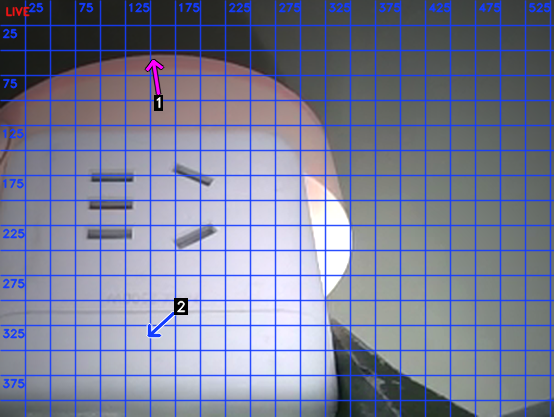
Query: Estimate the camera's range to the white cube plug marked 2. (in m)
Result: 0.103m
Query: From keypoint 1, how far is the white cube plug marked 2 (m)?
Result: 0.079m
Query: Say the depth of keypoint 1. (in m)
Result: 0.162m
